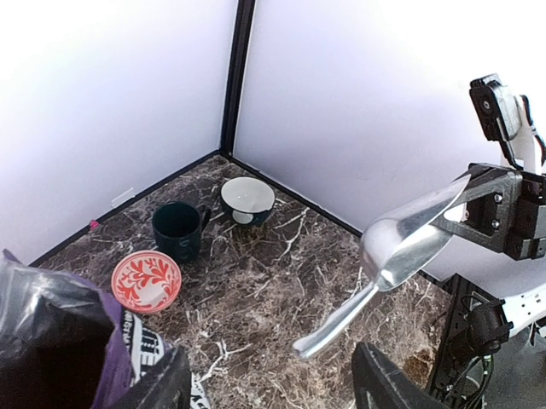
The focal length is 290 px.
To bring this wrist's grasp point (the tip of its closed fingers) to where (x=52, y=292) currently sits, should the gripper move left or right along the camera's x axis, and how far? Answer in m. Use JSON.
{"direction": "left", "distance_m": 0.166}

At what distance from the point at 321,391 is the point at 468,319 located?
0.939ft

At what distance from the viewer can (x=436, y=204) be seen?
17.3 centimetres

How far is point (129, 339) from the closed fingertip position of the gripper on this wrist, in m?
0.148

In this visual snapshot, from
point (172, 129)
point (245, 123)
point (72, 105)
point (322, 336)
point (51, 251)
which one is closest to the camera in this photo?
point (322, 336)

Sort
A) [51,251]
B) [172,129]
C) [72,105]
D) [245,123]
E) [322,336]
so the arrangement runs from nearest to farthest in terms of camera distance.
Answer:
[322,336] < [72,105] < [51,251] < [172,129] < [245,123]

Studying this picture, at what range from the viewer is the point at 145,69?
1.634 ft

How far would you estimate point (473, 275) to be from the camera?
58.6cm

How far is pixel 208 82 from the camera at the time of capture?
0.668 metres

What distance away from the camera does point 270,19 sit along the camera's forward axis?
58.9 centimetres

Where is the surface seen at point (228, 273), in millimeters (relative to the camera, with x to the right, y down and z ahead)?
(-70, 125, 529)

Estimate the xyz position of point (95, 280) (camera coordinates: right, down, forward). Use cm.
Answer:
(-30.9, 13.6, 45.7)

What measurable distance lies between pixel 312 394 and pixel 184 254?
32.0 centimetres

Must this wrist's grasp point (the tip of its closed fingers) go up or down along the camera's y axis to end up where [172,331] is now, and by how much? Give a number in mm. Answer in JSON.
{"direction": "down", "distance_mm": 149}

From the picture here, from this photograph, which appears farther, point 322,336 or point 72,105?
point 72,105

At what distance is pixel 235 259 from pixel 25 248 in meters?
0.432

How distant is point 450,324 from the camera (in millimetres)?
493

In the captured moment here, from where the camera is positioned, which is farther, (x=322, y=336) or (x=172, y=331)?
(x=172, y=331)

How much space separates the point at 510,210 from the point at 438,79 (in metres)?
0.388

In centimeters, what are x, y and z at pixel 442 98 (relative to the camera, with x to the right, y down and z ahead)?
(33.7, -20.4, 46.4)

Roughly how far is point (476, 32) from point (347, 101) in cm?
31.3

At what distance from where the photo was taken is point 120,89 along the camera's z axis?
1.560 ft

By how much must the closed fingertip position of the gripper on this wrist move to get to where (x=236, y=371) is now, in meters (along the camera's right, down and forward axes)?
(-0.047, 0.200, 0.304)

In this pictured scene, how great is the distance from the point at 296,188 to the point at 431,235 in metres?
0.610

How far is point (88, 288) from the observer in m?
0.164

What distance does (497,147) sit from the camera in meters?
0.432

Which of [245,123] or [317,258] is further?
[245,123]
